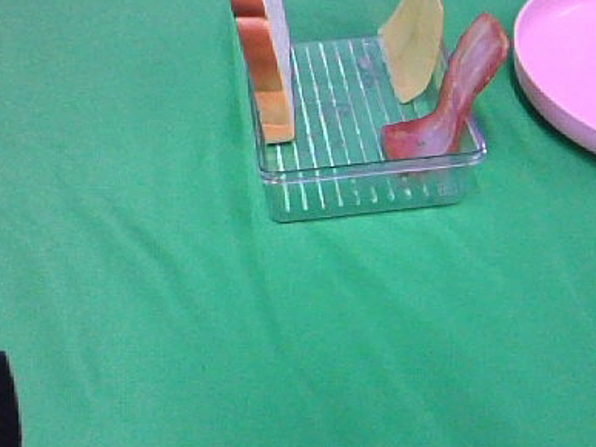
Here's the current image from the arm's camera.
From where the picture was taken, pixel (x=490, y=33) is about 439 millimeters away.
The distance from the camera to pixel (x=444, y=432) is 382 millimeters.
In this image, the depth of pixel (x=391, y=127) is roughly 507 millimeters.
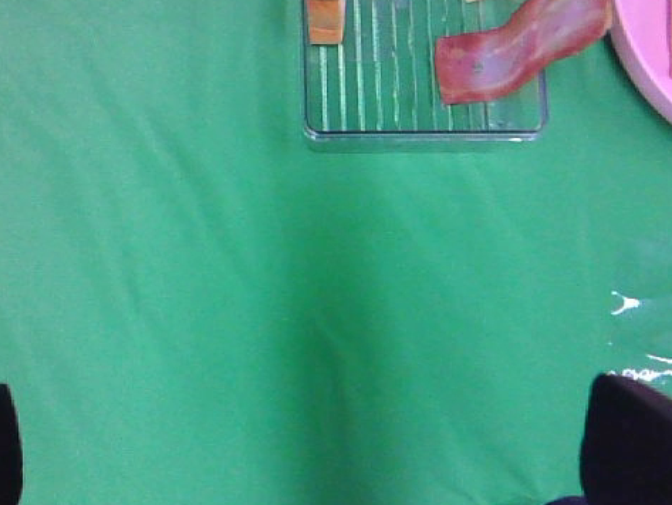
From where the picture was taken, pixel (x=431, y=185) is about 426 millimeters away.
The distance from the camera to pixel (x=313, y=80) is 423 millimeters.
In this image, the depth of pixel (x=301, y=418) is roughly 400 millimeters.
